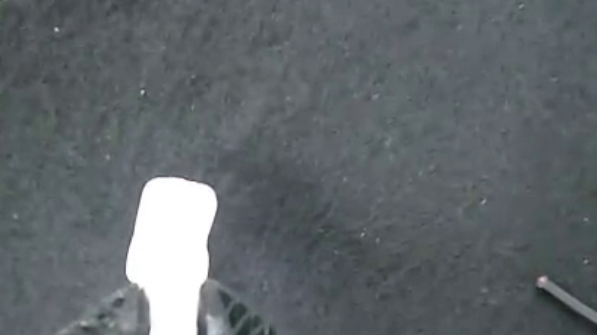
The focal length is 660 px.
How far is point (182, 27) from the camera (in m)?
0.161
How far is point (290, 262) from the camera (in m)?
0.170
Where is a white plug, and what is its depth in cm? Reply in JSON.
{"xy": [170, 234], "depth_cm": 13.7}
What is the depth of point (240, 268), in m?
0.169
